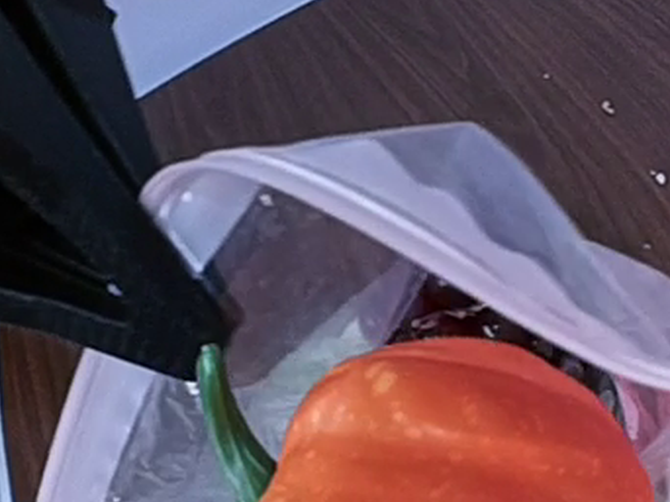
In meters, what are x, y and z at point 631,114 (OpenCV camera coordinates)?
(0.210, -0.100, 0.436)

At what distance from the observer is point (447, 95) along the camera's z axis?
1.647 ft

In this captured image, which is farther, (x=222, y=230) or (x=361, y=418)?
(x=222, y=230)

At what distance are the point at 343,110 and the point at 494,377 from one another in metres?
0.47

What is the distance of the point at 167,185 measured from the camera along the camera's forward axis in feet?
0.35

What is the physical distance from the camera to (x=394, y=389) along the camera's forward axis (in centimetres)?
8.0

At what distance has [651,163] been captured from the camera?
412 millimetres

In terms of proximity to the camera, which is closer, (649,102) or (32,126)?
(32,126)

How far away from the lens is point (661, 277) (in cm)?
36.5

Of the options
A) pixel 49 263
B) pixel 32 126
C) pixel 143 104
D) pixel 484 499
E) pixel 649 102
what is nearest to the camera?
pixel 484 499

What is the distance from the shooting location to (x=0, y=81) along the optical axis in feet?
0.32

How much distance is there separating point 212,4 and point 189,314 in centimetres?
59.3

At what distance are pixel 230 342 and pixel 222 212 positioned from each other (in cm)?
2.3

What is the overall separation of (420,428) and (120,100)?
79mm

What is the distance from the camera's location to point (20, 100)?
0.326 ft

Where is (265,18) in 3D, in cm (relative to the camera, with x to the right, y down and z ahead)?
(-7.5, -24.1, 66.4)

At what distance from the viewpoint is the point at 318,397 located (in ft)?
0.28

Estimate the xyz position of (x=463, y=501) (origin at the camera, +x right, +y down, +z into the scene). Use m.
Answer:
(0.014, 0.027, 0.068)

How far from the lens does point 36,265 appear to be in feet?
0.40

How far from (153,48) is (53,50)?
57.5cm

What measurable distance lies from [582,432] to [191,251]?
68mm

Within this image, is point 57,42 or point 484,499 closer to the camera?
point 484,499

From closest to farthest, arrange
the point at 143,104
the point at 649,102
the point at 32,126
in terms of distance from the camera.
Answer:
the point at 32,126, the point at 649,102, the point at 143,104
